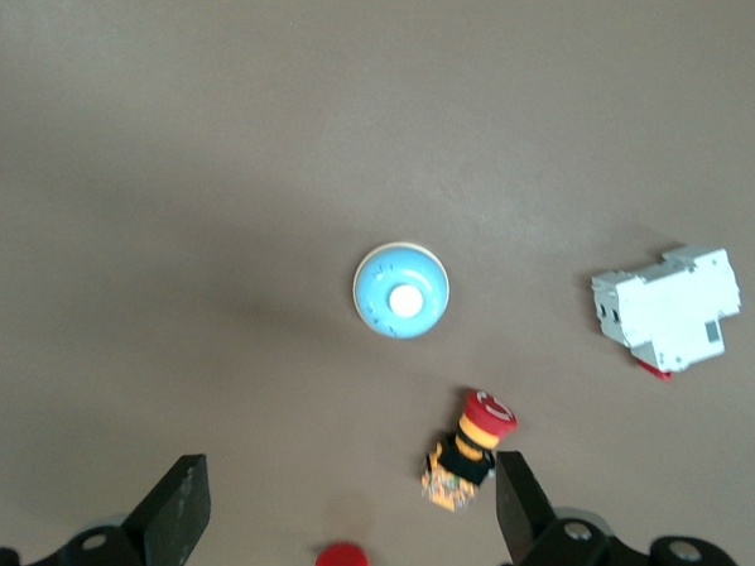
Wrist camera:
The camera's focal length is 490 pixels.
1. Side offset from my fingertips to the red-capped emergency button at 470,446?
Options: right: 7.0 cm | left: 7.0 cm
right: 7.0 cm
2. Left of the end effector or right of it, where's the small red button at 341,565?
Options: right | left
left
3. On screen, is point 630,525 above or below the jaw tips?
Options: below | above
below
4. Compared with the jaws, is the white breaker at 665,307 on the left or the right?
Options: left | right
right
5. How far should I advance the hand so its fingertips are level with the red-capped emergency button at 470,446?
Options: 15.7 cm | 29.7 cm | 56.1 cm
15.7 cm
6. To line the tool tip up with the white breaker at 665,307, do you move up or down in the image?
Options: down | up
up
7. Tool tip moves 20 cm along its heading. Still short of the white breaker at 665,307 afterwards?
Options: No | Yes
No
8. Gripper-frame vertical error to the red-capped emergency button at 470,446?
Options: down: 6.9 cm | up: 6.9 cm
down: 6.9 cm
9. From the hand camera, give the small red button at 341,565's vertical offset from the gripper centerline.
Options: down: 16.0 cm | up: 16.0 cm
down: 16.0 cm
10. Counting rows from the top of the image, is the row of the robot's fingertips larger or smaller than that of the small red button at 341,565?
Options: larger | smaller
smaller
